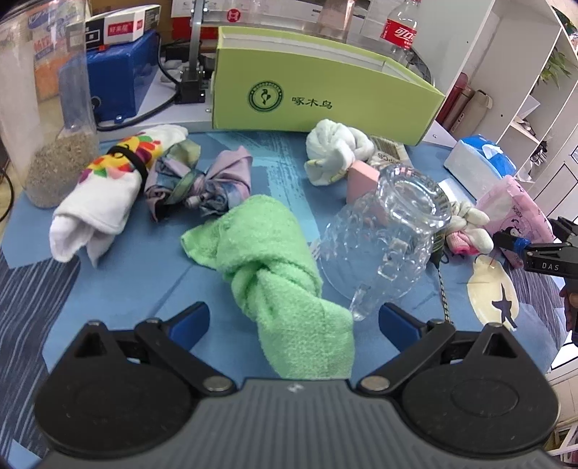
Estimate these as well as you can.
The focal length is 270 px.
Figure out whether point <482, 309> or point <190, 286> is nearer the camera.
point <190, 286>

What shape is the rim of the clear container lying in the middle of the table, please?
Round, like a circle

Could you estimate how far the towel at <275, 278> is from the camera (cm)?
12.7

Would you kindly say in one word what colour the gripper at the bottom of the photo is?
Black

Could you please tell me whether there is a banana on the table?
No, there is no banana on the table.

How much depth separates point <399, 447> from point <125, 109> (cm)?
19.0

What's the depth to point <165, 195> (cm)?
17.0

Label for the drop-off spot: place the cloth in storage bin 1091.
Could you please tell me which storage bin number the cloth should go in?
The cloth should go in storage bin 1091.

